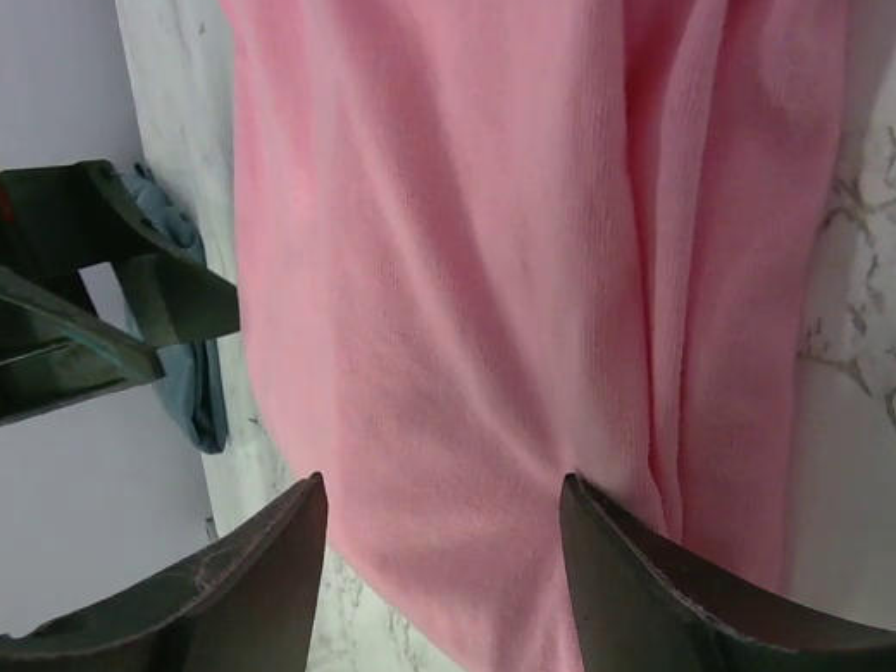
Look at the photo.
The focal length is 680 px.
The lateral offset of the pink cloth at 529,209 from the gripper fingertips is 17 mm right.
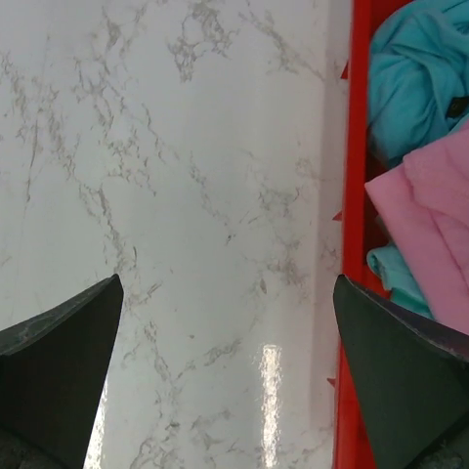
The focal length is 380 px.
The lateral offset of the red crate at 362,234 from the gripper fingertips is 101 mm right.
